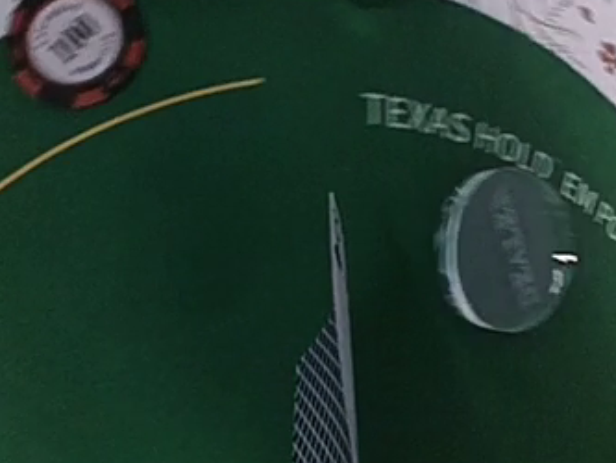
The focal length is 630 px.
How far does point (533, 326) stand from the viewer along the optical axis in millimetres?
231

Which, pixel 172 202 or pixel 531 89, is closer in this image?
pixel 172 202

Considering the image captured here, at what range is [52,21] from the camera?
162mm

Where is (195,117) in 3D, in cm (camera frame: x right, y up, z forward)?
(-3.3, 3.3, 18.1)

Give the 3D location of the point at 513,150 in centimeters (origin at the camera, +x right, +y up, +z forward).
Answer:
(7.7, 3.0, 22.9)

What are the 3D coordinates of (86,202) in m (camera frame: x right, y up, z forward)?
(-0.062, 0.008, 0.169)

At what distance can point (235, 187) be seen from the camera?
18.6 centimetres

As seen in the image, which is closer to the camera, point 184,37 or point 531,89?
point 184,37

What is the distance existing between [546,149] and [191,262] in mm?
145

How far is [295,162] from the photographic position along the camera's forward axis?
19.4 cm

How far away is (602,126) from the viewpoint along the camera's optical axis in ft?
0.822

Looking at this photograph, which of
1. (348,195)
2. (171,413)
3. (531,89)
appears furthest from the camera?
(531,89)

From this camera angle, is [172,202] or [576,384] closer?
[172,202]

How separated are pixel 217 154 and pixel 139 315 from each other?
0.052 meters

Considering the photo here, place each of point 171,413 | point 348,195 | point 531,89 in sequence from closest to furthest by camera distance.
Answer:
point 171,413
point 348,195
point 531,89

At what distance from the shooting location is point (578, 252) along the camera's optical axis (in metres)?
0.242

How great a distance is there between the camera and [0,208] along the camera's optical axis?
6.27 inches

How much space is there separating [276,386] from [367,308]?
0.039 meters

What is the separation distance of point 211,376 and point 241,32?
104mm

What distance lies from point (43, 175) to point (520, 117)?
0.560ft

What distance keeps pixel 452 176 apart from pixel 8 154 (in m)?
0.145

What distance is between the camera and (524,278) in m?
0.222

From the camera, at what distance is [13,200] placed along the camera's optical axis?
16.1 centimetres
